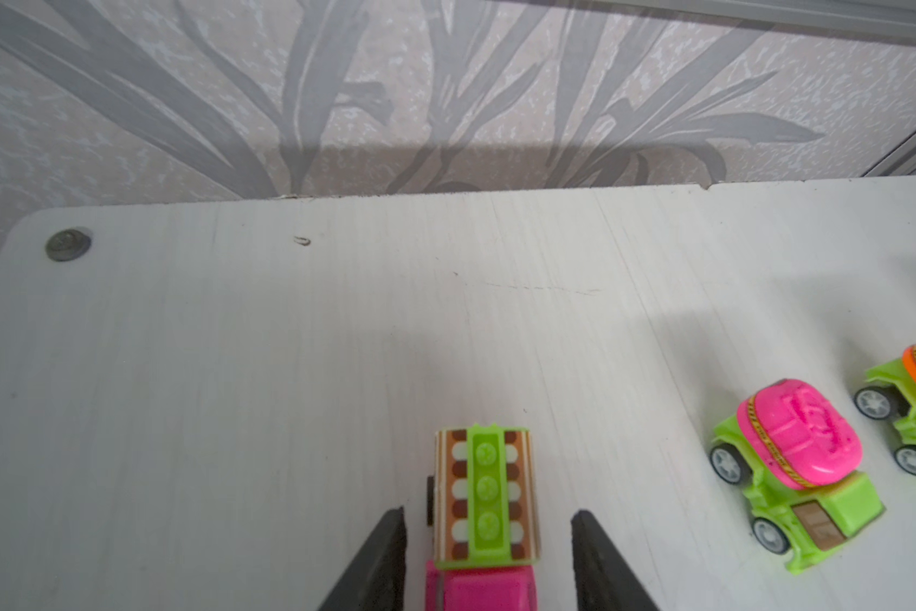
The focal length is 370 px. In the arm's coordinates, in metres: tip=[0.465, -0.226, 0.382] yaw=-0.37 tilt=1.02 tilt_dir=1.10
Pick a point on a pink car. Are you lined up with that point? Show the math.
Pink car: pixel (479, 606)
Where the gripper would land if lowered straight down: (491, 534)
Gap right in the image ≈ -0.003 m
Gap up in the image ≈ -0.013 m
Image right, in the arm's axes = (cos(yaw), sin(yaw)) = (cos(-0.37), sin(-0.37)) = (0.932, -0.362)
Image up, in the arm's axes = (-sin(yaw), cos(yaw)) = (0.362, 0.932)
Move = gap right * image right + gap up * image up = -0.003 * (0.932, -0.362) + (-0.013) * (0.362, 0.932) = (-0.008, -0.011) m
New position = tip + move = (0.465, -0.226) + (-0.008, -0.011) = (0.457, -0.237) m
Length of the move = sqrt((-0.008)^2 + (-0.011)^2) = 0.014 m
Lined up (within 0.02 m)? 0.014 < 0.02, so yes
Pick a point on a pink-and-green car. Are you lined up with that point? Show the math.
Pink-and-green car: pixel (786, 445)
Where the gripper would land if lowered straight down: (491, 534)
Gap right in the image ≈ 0.091 m
Gap up in the image ≈ 0.022 m
Image right, in the arm's axes = (cos(yaw), sin(yaw)) = (cos(-0.37), sin(-0.37)) = (0.932, -0.362)
Image up, in the arm's axes = (-sin(yaw), cos(yaw)) = (0.362, 0.932)
Move = gap right * image right + gap up * image up = 0.091 * (0.932, -0.362) + 0.022 * (0.362, 0.932) = (0.093, -0.012) m
New position = tip + move = (0.465, -0.226) + (0.093, -0.012) = (0.558, -0.238) m
Length of the move = sqrt(0.093^2 + (-0.012)^2) = 0.094 m
Lined up (within 0.02 m)? 0.094 >= 0.02, so no
